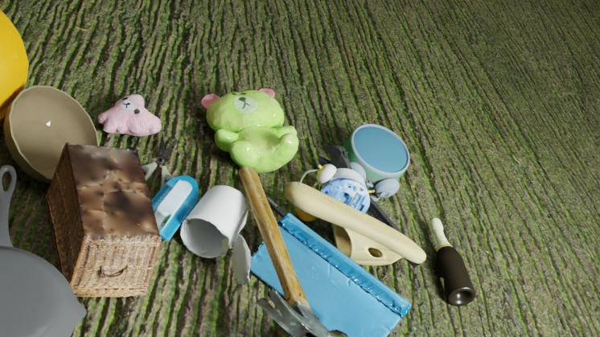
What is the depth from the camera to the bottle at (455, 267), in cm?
126.4
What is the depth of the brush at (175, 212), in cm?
108.9
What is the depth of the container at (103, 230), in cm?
99.4
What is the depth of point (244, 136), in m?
1.239
